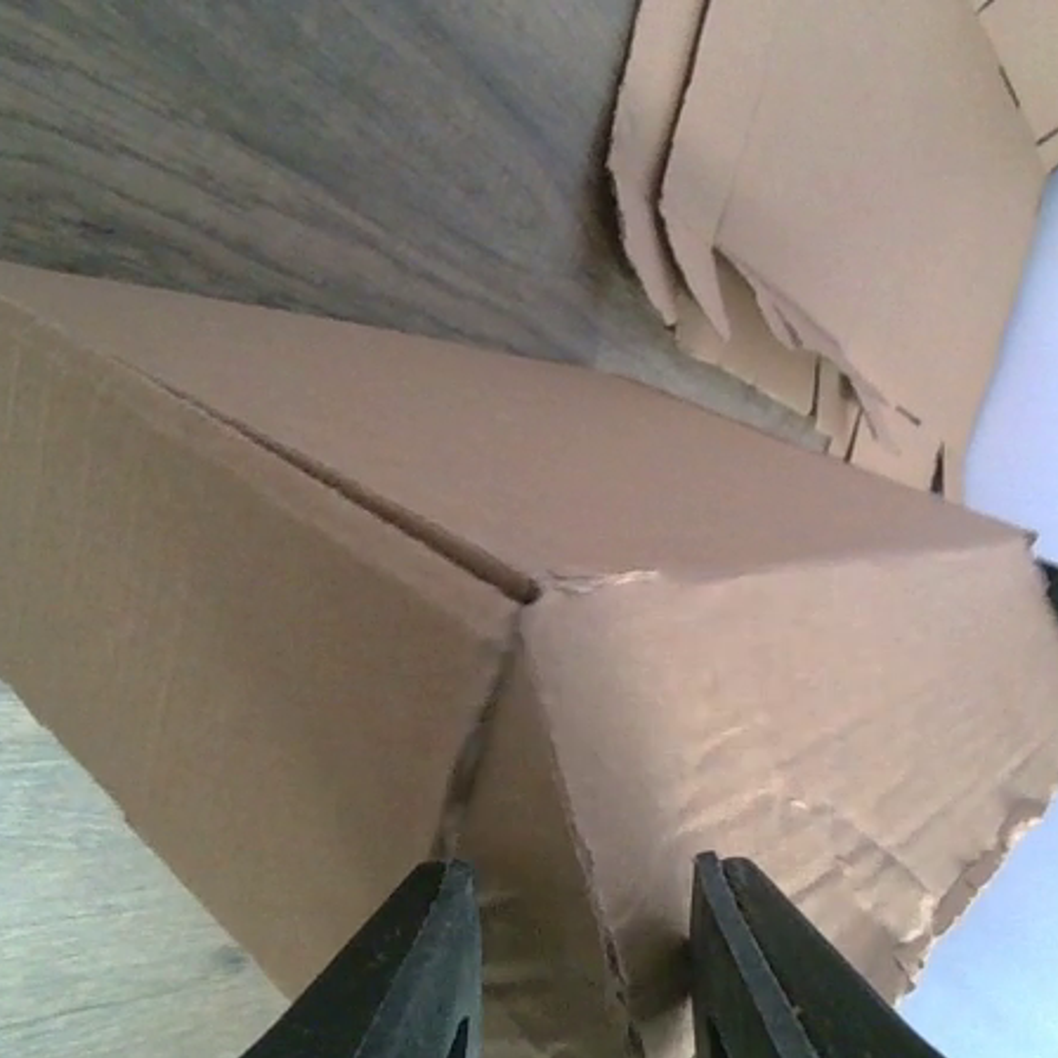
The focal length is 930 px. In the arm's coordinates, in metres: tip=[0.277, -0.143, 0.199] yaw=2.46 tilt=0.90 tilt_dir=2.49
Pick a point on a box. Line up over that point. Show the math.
Box: pixel (362, 601)
Going straight down, the gripper lands at: (569, 903)
Error right in the image ≈ 0.003 m
Error up in the image ≈ 0.025 m
Image right, in the arm's axes = (cos(yaw), sin(yaw)) = (cos(2.46), sin(2.46)) = (-0.777, 0.630)
Image up, in the arm's axes = (-sin(yaw), cos(yaw)) = (-0.630, -0.777)
Move = error right · image right + error up · image up = 0.003 · (-0.777, 0.630) + 0.025 · (-0.630, -0.777) = (-0.018, -0.018) m
Target = tip + move = (0.277, -0.143) + (-0.018, -0.018) = (0.259, -0.161) m
Length of the move = √((-0.018)² + (-0.018)²) = 0.025 m
Lined up before moving (within 0.02 m)? 0.025 ≥ 0.02, so no
